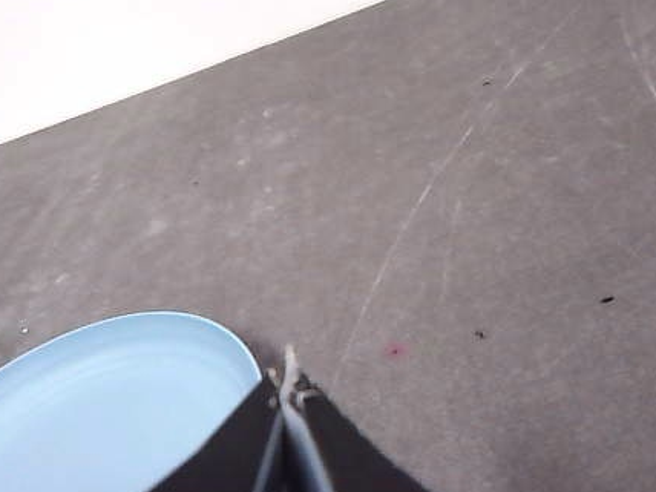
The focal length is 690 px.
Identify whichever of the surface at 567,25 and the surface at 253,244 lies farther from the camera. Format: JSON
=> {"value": "surface at 567,25"}
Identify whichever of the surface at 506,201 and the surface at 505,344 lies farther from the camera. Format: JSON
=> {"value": "surface at 506,201"}
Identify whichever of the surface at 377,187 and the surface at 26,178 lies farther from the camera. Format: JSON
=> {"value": "surface at 26,178"}
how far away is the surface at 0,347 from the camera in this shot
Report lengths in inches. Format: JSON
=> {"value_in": 16.5}
